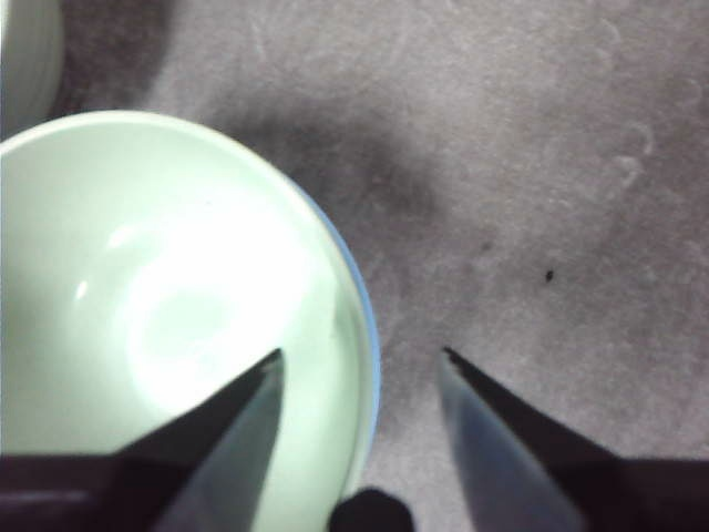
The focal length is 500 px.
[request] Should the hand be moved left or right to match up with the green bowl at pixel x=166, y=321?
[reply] left
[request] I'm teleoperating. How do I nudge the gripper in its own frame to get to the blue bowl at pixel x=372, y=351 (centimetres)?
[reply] right by 0.3 cm, up by 0.1 cm and forward by 0.2 cm
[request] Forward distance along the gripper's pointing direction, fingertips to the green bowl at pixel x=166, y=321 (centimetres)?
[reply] 5.3 cm
